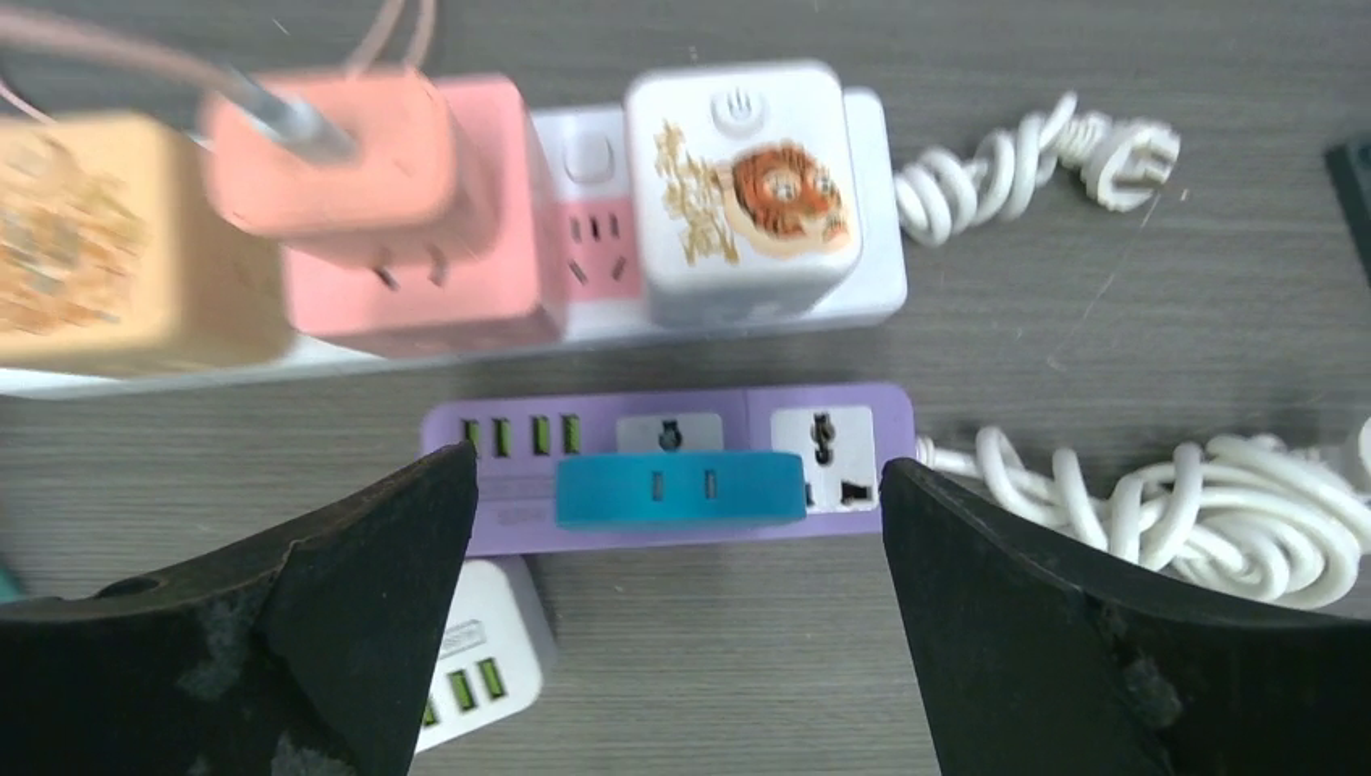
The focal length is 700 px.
Q: with the white plug at x=497, y=653 as reference, is the blue folding plug at x=712, y=489 up or down in the image
A: up
Q: The white plug at x=497, y=653 is the destination. Which way should the blue folding plug at x=712, y=489 be pushed: left or right?
A: left
Q: Is the blue folding plug at x=712, y=489 too wide to fit in a gripper that opens to 3 centimetres?
A: No
